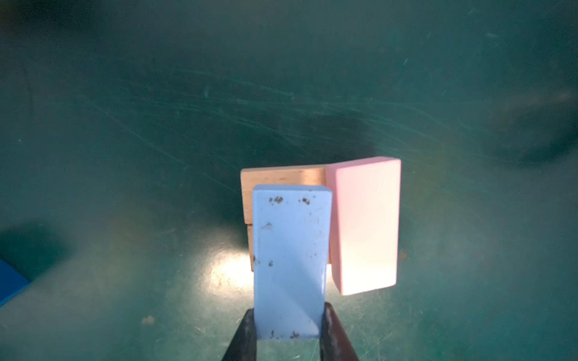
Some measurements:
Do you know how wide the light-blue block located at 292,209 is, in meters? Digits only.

0.028

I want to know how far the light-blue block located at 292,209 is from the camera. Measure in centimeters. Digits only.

7.5

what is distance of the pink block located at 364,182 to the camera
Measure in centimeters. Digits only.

8.8

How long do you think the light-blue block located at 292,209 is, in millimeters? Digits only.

59

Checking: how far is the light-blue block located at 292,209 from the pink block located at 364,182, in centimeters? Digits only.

3.6

